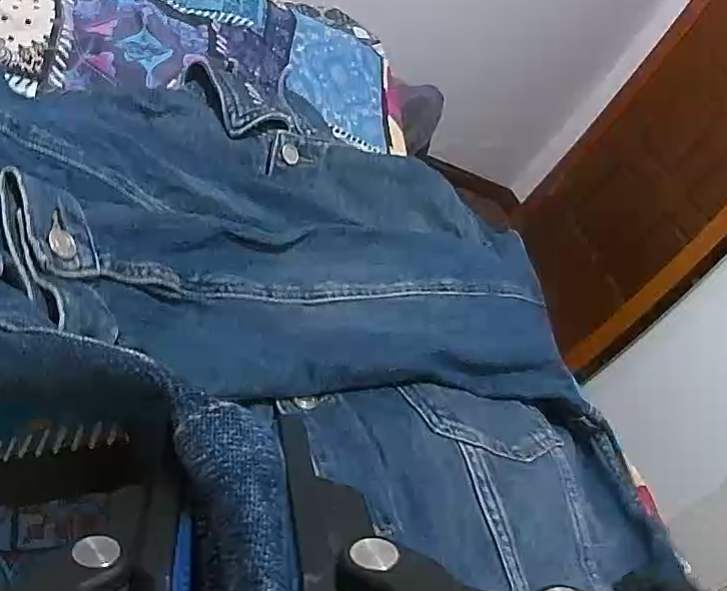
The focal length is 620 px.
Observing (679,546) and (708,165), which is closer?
(679,546)

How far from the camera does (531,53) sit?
1989mm

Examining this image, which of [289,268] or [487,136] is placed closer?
[289,268]

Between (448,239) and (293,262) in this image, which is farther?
(448,239)

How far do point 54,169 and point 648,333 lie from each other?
4.693 ft

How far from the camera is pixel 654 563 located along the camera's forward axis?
1.074 ft

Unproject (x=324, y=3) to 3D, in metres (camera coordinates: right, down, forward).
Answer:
(-0.081, -0.809, 1.580)

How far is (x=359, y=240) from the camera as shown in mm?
445

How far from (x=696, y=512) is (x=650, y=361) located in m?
0.495

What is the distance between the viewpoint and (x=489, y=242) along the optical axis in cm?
53.7

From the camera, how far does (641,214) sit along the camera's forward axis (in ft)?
6.707

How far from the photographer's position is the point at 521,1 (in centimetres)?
180.2

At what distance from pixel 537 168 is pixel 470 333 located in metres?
2.174

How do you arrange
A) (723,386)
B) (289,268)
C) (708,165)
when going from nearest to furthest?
1. (289,268)
2. (723,386)
3. (708,165)

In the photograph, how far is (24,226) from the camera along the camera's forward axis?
0.271 meters

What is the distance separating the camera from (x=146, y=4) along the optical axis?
0.588 metres

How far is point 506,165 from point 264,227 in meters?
2.174

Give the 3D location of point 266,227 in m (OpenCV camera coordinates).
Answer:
(-0.064, -0.045, 0.406)

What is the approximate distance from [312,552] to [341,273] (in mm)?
332

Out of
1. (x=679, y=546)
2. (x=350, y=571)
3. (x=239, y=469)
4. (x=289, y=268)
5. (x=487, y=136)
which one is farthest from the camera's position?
(x=487, y=136)

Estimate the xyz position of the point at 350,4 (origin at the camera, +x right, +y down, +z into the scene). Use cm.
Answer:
(-0.8, -82.0, 161.4)

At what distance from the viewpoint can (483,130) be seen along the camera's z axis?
222.2cm

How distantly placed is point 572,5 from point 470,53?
1.407 feet
